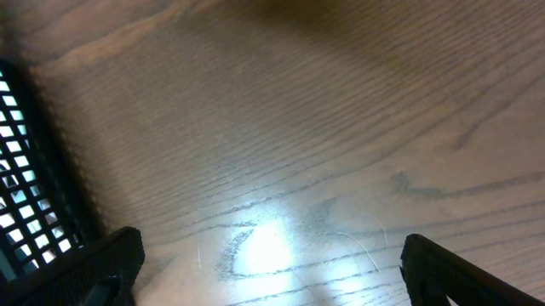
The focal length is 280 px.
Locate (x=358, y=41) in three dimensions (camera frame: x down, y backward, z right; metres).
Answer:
(-0.083, -0.207, 0.066)

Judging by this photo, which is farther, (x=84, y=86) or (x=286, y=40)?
(x=84, y=86)

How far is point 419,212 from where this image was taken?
22.8 cm

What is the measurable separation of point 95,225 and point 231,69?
0.193 m

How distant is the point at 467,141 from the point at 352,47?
0.380 ft

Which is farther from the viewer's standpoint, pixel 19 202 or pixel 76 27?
pixel 76 27

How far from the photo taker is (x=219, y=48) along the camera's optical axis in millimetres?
218

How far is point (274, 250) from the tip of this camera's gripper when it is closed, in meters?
0.161

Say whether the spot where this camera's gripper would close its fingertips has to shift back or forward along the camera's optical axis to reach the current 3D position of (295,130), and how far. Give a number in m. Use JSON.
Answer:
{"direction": "forward", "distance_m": 0.130}

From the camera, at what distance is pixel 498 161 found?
0.213 meters

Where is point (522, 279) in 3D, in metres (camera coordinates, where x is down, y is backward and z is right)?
(0.107, -0.230, 0.211)

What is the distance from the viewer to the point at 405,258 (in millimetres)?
93

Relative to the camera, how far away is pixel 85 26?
8.84 inches

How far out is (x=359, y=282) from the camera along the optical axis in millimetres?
245

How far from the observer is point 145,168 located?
244mm

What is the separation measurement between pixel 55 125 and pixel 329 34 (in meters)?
0.247

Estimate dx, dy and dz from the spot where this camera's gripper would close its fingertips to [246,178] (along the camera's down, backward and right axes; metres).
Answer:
(-0.012, -0.142, -0.020)

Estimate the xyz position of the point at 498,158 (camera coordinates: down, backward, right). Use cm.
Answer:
(0.5, -21.3, 17.8)

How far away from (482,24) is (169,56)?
0.773ft

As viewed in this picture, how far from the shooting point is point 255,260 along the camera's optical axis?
0.823 ft

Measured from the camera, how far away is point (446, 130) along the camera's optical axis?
0.698 feet

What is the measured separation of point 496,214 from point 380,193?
9.4cm

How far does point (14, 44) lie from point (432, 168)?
0.363m

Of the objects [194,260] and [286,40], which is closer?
[286,40]

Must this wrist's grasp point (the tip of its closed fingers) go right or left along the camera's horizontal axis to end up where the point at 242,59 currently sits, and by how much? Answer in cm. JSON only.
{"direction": "left", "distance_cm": 2.2}
